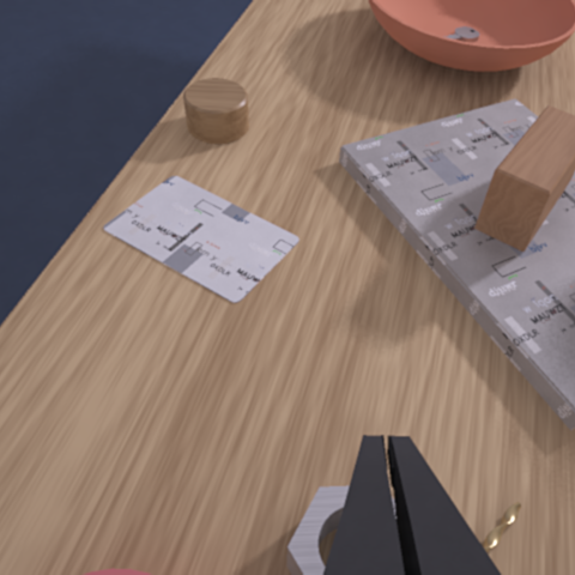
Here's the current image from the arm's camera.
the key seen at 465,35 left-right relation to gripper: right
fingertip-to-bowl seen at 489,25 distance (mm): 437
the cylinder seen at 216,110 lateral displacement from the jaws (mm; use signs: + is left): +85
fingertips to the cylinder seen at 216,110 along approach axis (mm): 221
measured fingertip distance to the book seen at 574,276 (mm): 187
